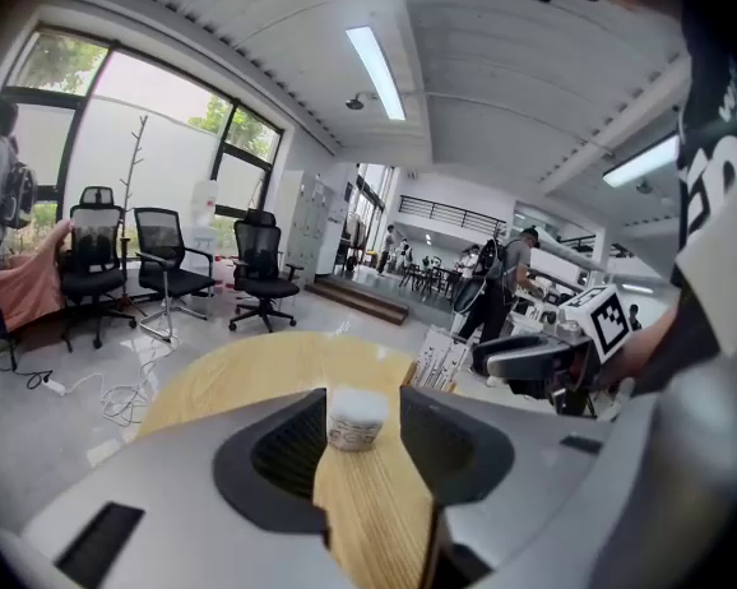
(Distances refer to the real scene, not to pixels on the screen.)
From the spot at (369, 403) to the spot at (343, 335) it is 321 mm.
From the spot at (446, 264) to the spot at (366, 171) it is 3192 mm.
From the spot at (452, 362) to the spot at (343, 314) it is 2504 mm.
